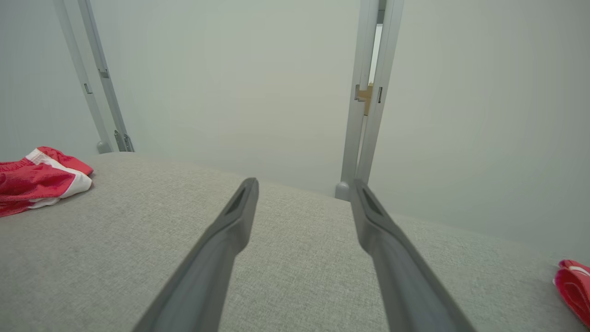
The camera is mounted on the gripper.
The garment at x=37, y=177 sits 30cm from the camera.
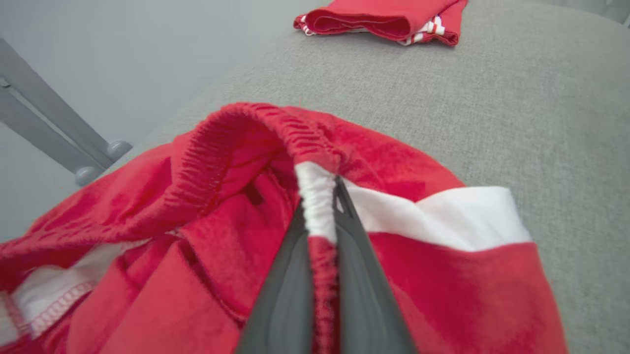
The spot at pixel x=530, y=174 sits 15cm from the camera.
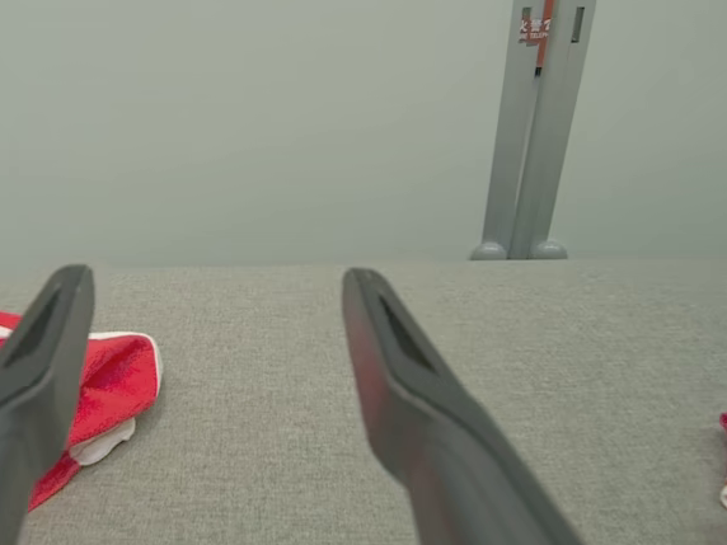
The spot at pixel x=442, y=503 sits 8cm from the camera.
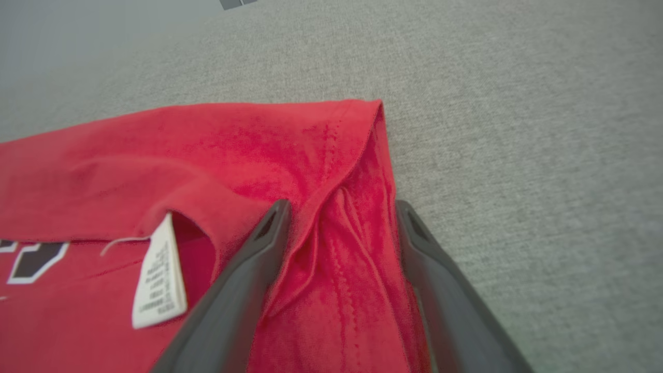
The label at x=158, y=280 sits 8cm from the camera.
